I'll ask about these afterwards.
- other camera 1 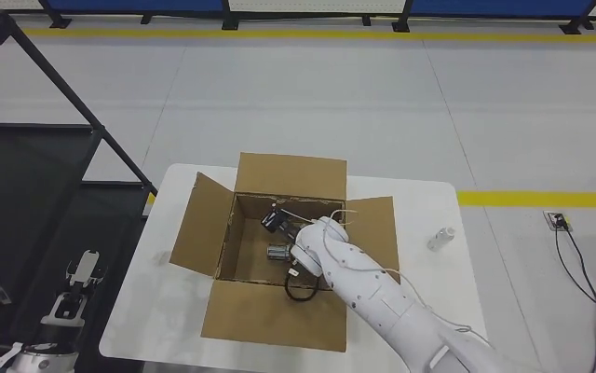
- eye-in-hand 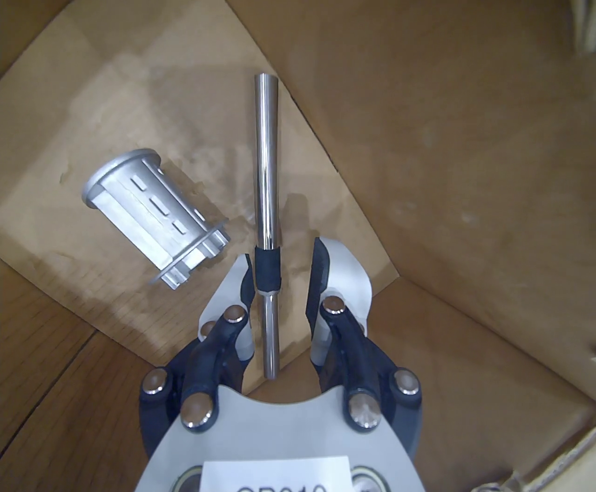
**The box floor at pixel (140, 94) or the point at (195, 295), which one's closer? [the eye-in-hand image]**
the box floor at pixel (140, 94)

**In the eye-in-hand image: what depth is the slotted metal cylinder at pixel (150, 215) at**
0.118 m

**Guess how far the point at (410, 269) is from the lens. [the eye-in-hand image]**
0.185 m

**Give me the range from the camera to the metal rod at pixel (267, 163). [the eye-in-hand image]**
0.144 m

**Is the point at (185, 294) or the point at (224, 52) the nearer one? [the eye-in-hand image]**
the point at (224, 52)

